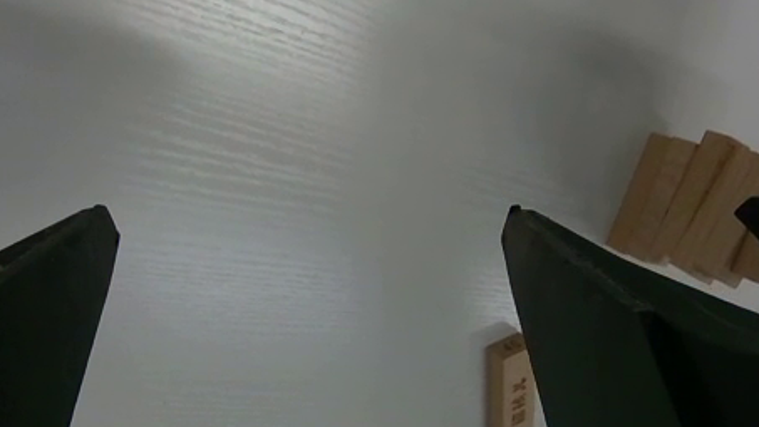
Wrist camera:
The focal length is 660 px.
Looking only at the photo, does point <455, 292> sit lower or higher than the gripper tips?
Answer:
lower
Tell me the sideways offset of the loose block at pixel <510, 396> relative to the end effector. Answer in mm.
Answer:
109 to the right
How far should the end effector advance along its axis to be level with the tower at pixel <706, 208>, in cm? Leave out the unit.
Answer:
11.7
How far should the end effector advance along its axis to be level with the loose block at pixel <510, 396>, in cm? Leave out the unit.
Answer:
4.9
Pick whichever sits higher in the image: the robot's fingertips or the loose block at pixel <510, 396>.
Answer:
the robot's fingertips
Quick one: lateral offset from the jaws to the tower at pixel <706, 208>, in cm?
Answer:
21.0 to the right
